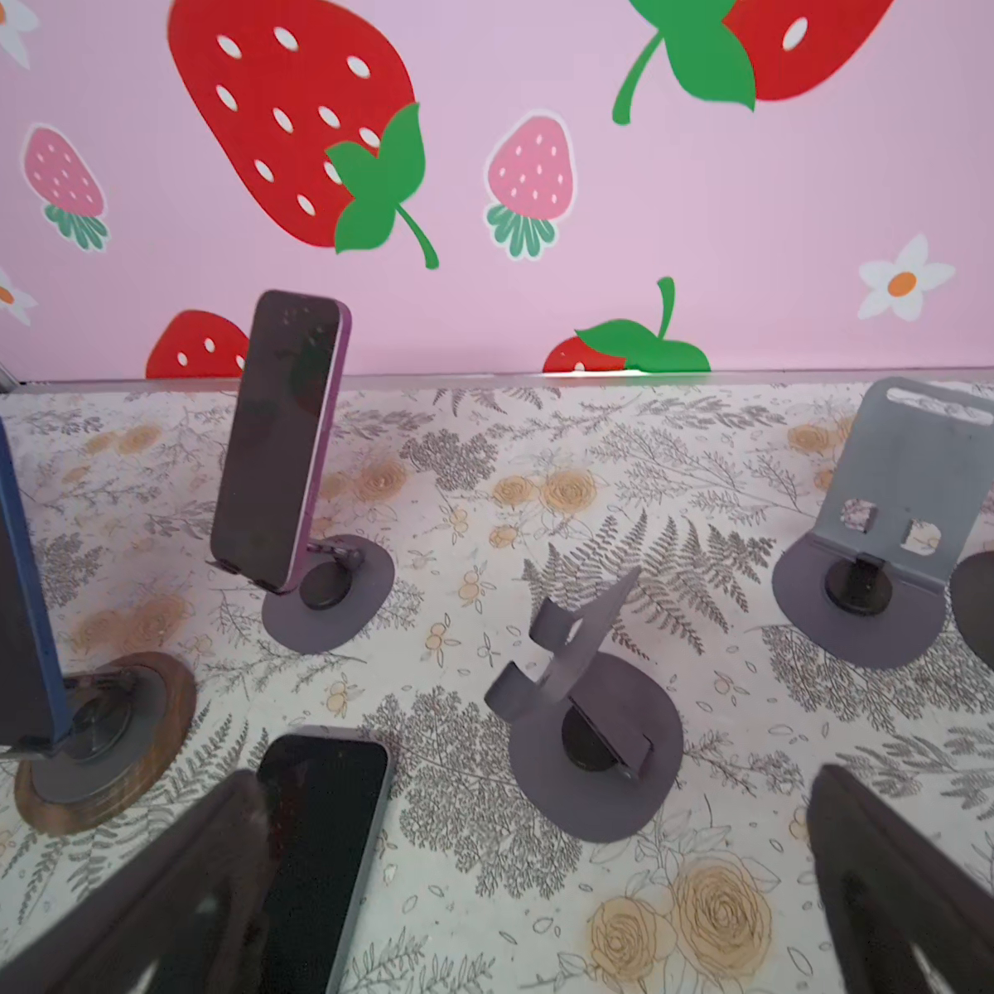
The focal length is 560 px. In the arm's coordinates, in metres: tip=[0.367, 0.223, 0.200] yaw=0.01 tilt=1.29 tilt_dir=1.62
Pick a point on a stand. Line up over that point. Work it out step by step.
Stand: pixel (858, 588)
Where the gripper would land: (600, 982)
Error right in the image ~ 0.159 m
Error up in the image ~ 0.150 m
Image right, in the arm's axes = (cos(yaw), sin(yaw)) = (cos(0.01), sin(0.01)) = (1.000, 0.010)
Image up, in the arm's axes = (-sin(yaw), cos(yaw)) = (-0.010, 1.000)
Move = error right * image right + error up * image up = 0.159 * (1.000, 0.010) + 0.150 * (-0.010, 1.000) = (0.158, 0.152) m
New position = tip + move = (0.367, 0.223) + (0.158, 0.152) = (0.525, 0.375) m
Distance to move = sqrt(0.158**2 + 0.152**2) = 0.219 m
Lined up to begin with (within 0.02 m)? 0.219 >= 0.02, so no
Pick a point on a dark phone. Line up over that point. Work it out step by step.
Dark phone: pixel (323, 771)
Where the gripper would land: (600, 982)
Error right in the image ~ -0.130 m
Error up in the image ~ 0.079 m
Image right, in the arm's axes = (cos(yaw), sin(yaw)) = (cos(0.01), sin(0.01)) = (1.000, 0.010)
Image up, in the arm's axes = (-sin(yaw), cos(yaw)) = (-0.010, 1.000)
Move = error right * image right + error up * image up = -0.130 * (1.000, 0.010) + 0.079 * (-0.010, 1.000) = (-0.131, 0.078) m
New position = tip + move = (0.367, 0.223) + (-0.131, 0.078) = (0.236, 0.301) m
Distance to move = sqrt((-0.131)**2 + 0.078**2) = 0.152 m
Lined up to begin with (within 0.02 m)? 0.152 >= 0.02, so no
